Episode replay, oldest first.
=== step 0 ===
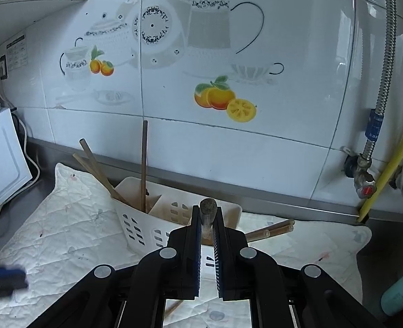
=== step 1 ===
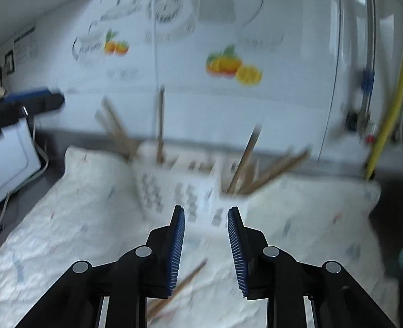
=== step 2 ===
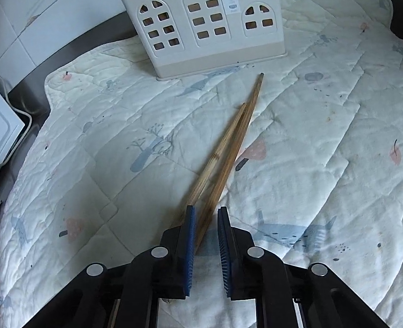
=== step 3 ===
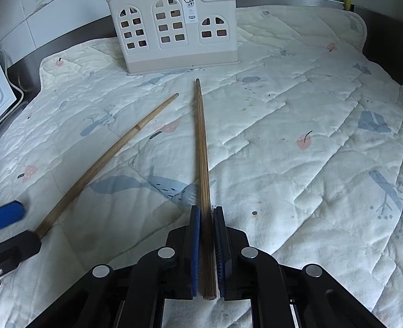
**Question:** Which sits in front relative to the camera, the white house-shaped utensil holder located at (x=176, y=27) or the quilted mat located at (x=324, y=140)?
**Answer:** quilted mat

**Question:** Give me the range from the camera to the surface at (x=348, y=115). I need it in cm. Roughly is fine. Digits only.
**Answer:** 18

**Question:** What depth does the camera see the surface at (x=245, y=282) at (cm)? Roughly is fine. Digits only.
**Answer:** 7

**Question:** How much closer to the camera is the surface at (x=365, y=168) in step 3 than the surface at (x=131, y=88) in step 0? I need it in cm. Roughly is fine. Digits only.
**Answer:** 22

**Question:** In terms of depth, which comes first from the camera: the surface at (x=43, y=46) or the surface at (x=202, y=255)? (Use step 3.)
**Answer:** surface at (x=202, y=255)

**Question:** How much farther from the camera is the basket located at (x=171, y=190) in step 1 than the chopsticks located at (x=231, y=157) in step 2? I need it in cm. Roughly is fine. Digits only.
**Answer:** 16

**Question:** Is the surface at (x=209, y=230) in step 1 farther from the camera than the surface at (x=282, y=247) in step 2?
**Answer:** Yes.

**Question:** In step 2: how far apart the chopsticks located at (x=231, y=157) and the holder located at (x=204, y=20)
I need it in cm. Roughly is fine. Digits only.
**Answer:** 17

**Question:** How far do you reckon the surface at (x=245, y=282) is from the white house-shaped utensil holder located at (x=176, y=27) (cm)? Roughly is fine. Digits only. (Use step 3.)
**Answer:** 31

